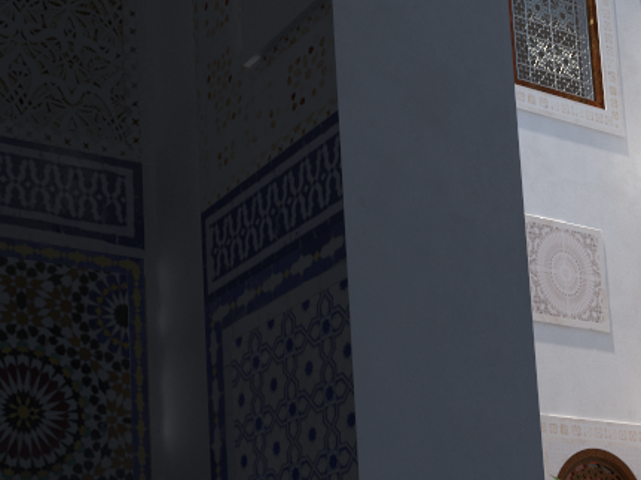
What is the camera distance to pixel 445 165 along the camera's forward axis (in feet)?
2.90

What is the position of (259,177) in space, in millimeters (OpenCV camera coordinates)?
(-56, -55, 1245)

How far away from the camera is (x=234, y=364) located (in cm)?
124

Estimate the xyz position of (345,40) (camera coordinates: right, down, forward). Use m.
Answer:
(0.02, -0.12, 0.87)

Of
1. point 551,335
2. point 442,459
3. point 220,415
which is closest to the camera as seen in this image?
point 442,459

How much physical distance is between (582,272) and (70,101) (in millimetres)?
5486

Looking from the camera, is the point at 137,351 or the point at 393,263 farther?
the point at 137,351

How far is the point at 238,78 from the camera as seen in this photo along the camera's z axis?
1.31 metres

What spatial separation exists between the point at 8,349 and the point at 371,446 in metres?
0.64

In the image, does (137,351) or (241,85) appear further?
(137,351)

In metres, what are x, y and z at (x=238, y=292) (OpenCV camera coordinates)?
(-0.08, 0.05, 1.25)

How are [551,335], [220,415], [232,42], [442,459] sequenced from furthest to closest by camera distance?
[551,335], [232,42], [220,415], [442,459]

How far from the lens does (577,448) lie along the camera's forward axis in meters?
6.31

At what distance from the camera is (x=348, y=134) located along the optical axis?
0.85 meters

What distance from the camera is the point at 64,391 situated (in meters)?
1.34

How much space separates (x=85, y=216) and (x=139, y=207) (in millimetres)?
65

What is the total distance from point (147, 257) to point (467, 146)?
622 mm

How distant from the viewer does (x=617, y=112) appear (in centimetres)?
721

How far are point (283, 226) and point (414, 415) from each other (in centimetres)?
42

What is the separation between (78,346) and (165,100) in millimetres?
294

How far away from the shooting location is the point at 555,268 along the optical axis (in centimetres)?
661

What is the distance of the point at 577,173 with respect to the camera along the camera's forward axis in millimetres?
6912

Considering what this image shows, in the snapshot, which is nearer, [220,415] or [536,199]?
[220,415]
